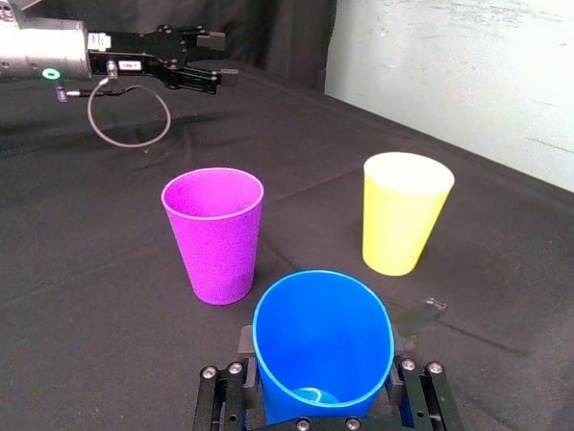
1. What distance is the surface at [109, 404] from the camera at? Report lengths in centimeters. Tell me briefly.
The distance between the lens and the surface at [109, 404] is 20.8cm.
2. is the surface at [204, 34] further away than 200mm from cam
Yep.
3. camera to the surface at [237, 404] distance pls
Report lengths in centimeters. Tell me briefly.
From the lens, the surface at [237, 404] is about 14.2cm away.
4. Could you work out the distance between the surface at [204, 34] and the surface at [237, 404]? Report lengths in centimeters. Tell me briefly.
A string stretched from the surface at [204, 34] to the surface at [237, 404] would measure 42.9cm.
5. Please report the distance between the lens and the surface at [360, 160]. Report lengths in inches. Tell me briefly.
The z-distance from the camera to the surface at [360, 160] is 18.6in.
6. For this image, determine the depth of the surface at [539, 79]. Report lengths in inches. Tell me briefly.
From the lens, the surface at [539, 79] is about 25.0in away.
